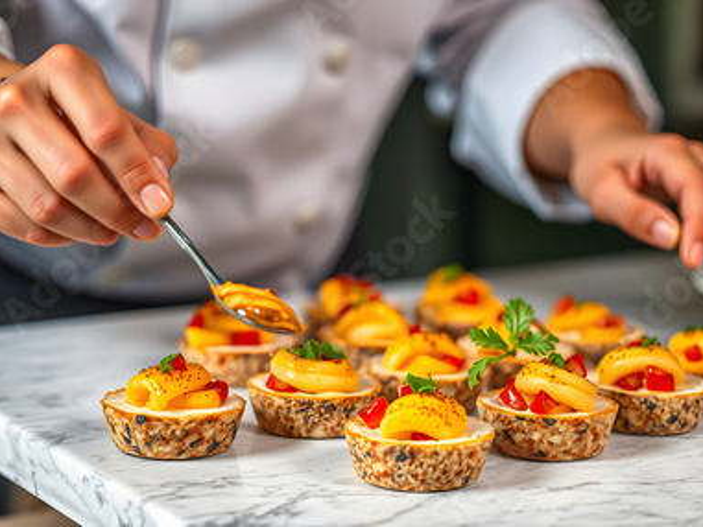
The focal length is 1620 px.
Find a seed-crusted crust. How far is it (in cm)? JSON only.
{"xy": [172, 428], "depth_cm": 74.9}
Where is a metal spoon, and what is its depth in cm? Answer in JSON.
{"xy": [213, 277], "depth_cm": 80.9}
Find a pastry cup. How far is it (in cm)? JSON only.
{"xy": [417, 457], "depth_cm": 71.2}
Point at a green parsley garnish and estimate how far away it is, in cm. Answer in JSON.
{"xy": [515, 343], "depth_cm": 84.3}
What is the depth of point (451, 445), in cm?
71.3
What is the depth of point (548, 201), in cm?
111.6
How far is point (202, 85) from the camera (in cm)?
100.9
